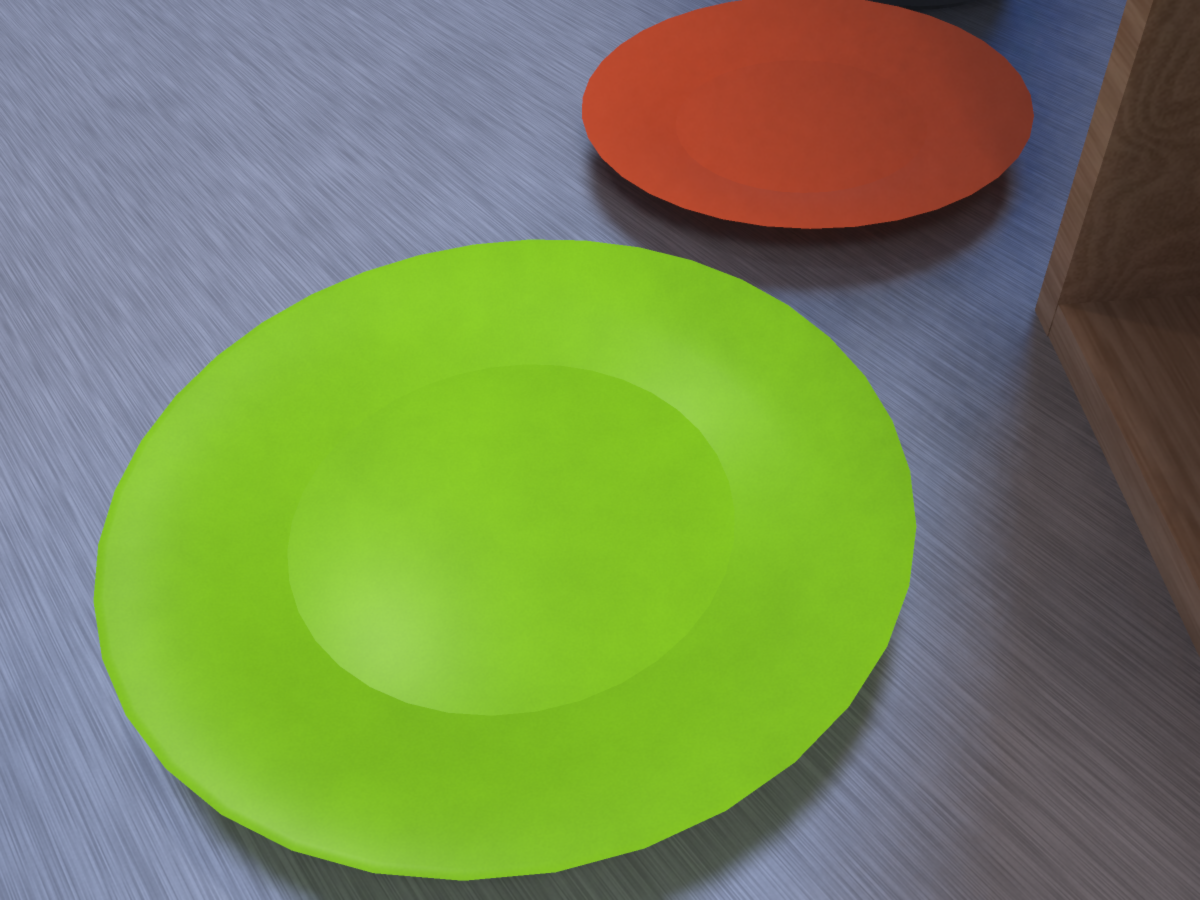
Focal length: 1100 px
1. i need the depth for the spot at pixel [1142, 238]
Measure in cm. Round it.
38 cm
2. Which one is more distant from the lens: the spot at pixel [281, 682] or the plate located at [807, 112]?
the plate located at [807, 112]
3. Can you tell if the spot at pixel [138, 457] is more than 22 cm away from the camera? (Y/N)
Y
4. Is the spot at pixel [765, 263] in excess of 20 cm from the lens? (Y/N)
Y
5. Along the viewing direction, how far away is the spot at pixel [152, 365]? Measure in cm. Round it.
44 cm
6. What is the Euclidean distance between the spot at pixel [281, 682] and the plate located at [807, 112]? Measure in cm. Round it.
36 cm
